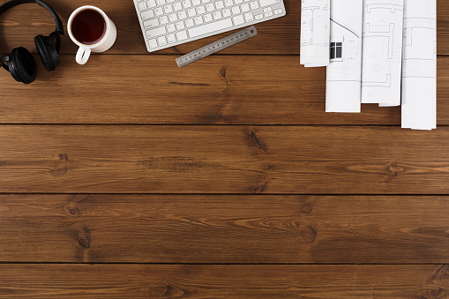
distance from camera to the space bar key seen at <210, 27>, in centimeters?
89.3

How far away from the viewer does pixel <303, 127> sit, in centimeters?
91.0

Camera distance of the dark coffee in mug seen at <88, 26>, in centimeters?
86.1

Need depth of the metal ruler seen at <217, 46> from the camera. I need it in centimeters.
89.8

